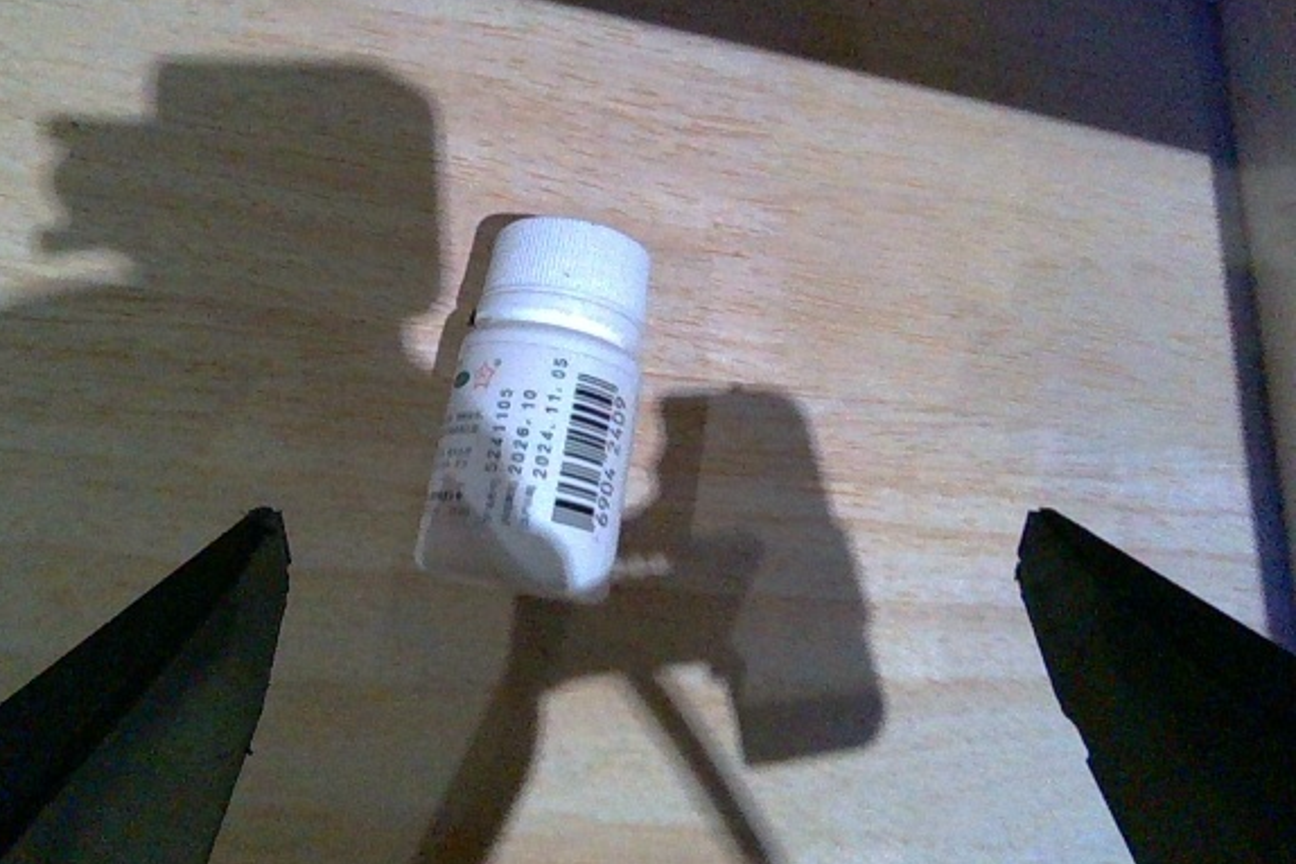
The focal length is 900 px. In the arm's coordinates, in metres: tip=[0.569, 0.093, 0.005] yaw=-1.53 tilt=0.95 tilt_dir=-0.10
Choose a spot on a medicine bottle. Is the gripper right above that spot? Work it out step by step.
Medicine bottle: at (540, 409)
Spot straight below the gripper: (590, 580)
Gap right in the picture ≈ -0.009 m
Gap up in the picture ≈ 0.023 m
Picture right, in the arm's axes = (cos(yaw), sin(yaw)) = (cos(-1.53), sin(-1.53)) = (0.041, -0.999)
Picture up, in the arm's axes = (-sin(yaw), cos(yaw)) = (0.999, 0.041)
Move = gap right × picture right + gap up × picture up = -0.009 × (0.041, -0.999) + 0.023 × (0.999, 0.041) = (0.023, 0.010) m
New position = tip + move = (0.569, 0.093) + (0.023, 0.010) = (0.592, 0.103) m
Length of the move = √(0.023² + 0.010²) = 0.025 m
Lined up (within 0.02 m)? 0.025 ≥ 0.02, so no
